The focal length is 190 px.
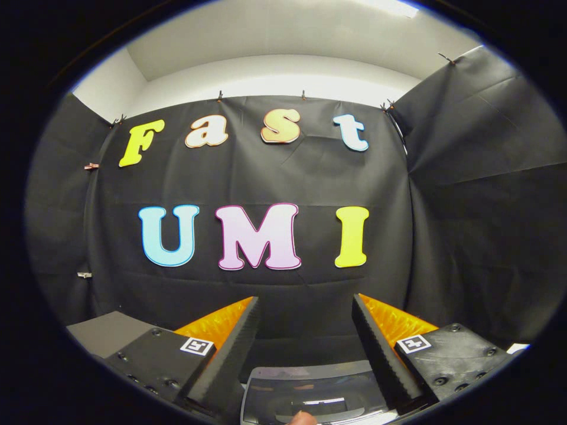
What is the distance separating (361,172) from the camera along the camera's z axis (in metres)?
0.91

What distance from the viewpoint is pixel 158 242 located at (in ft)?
2.55

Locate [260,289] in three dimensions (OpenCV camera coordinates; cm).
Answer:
(-10.9, 37.8, 77.2)

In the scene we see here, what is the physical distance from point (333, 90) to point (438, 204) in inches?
40.60

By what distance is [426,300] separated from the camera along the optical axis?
0.63 metres

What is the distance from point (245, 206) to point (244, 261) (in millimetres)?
276

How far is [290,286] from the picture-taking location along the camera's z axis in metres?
0.78

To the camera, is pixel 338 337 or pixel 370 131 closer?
pixel 338 337

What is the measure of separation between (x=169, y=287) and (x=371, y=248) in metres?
0.99

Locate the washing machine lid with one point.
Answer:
(312, 393)

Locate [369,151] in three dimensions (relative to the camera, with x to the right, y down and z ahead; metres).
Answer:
(0.457, -0.387, 0.934)

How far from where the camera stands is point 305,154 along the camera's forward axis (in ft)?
2.99

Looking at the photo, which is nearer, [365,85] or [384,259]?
[384,259]

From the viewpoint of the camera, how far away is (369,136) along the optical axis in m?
0.95

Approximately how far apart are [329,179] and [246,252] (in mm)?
535

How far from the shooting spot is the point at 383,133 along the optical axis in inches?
37.91

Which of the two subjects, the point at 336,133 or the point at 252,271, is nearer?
the point at 252,271

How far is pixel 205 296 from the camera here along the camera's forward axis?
2.477 ft
